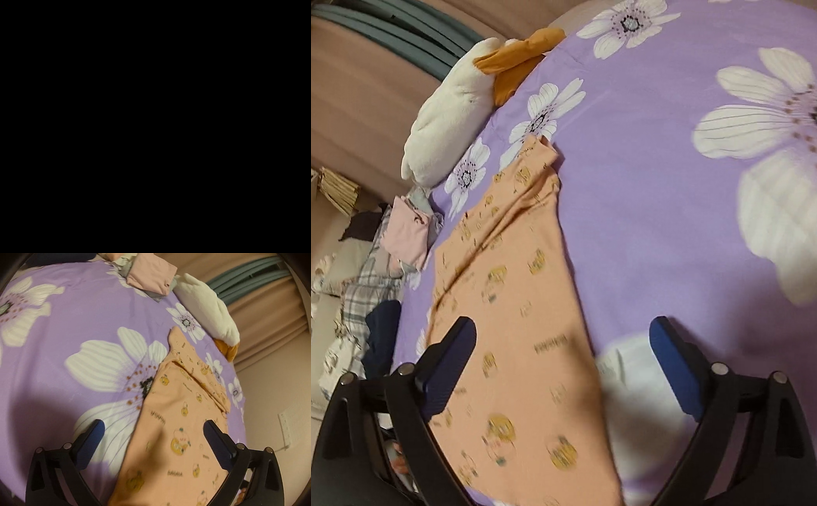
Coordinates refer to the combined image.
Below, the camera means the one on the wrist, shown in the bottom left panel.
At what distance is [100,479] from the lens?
0.077 metres

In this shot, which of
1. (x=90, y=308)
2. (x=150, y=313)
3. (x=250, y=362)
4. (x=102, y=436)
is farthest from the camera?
(x=250, y=362)

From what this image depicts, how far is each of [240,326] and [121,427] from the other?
160.9 cm

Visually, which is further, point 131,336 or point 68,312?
point 131,336

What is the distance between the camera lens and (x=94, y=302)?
160 mm

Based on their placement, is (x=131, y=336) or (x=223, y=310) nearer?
(x=131, y=336)

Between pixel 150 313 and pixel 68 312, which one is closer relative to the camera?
pixel 68 312

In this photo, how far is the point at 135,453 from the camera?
111 mm

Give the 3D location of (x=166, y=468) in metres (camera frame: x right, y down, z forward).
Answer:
(0.014, 0.104, 0.126)

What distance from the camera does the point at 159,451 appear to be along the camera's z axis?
0.132 meters

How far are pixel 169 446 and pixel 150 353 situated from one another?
6.22 inches

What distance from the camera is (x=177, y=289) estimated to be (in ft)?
1.551

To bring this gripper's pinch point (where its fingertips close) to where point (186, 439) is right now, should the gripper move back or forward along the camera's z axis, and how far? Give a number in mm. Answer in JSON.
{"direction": "forward", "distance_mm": 44}

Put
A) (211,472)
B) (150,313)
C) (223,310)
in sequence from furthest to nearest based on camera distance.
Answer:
(223,310) > (150,313) > (211,472)

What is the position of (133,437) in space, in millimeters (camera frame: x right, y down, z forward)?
(-22, 55, 119)

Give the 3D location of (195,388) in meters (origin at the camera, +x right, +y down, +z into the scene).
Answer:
(0.100, 0.005, 0.279)

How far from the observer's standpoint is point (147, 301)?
34.4 cm

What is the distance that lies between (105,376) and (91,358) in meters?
0.029

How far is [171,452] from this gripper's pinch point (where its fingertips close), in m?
0.061

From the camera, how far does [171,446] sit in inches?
5.78

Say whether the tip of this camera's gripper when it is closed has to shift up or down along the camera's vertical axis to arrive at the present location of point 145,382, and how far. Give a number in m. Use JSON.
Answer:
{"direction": "up", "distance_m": 0.041}

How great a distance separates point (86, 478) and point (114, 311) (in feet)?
0.848

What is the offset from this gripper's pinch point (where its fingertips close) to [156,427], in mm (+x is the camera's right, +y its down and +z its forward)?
(3, 17, 14)

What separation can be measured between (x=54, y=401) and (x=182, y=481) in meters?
0.189

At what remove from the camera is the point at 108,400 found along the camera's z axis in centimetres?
12.2

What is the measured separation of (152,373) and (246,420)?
4.584 feet

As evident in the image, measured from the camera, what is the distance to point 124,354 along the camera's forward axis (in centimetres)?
16.5
